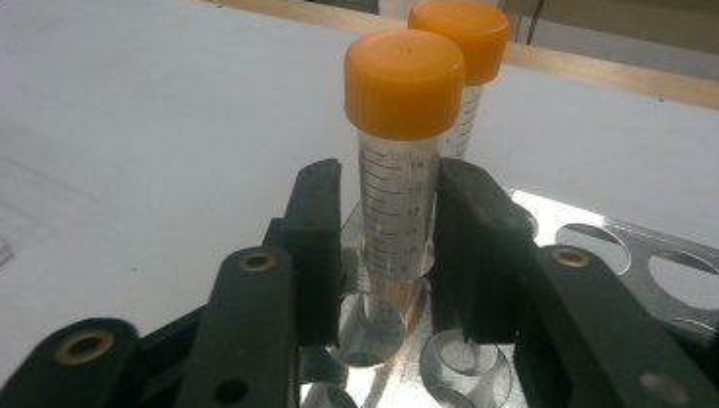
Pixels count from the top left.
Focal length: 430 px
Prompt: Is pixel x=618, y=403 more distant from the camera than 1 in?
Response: Yep.

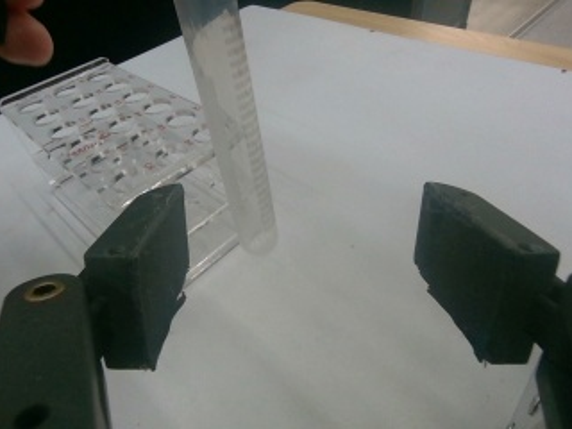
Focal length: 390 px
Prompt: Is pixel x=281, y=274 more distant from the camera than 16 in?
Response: Nope.

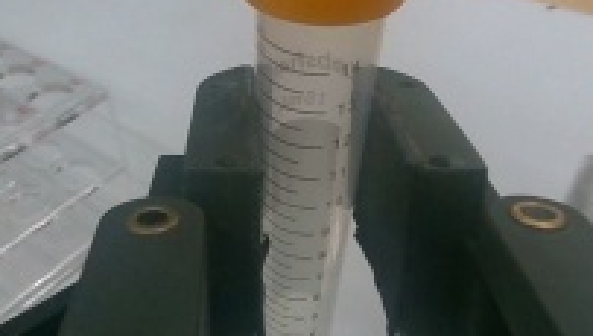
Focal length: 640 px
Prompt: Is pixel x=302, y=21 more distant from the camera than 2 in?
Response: Yep.

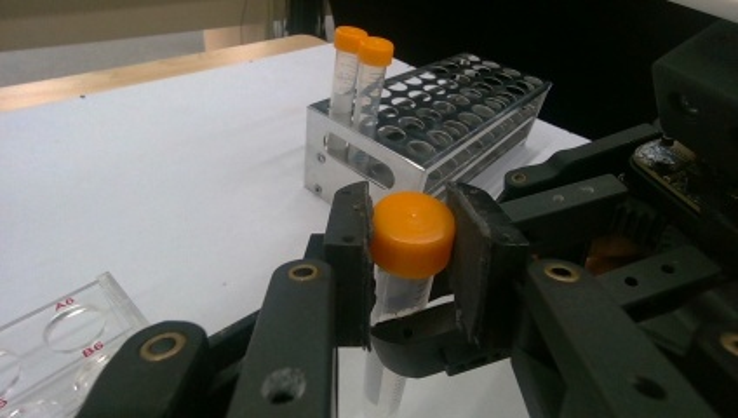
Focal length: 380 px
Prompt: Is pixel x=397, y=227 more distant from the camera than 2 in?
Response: Yep.

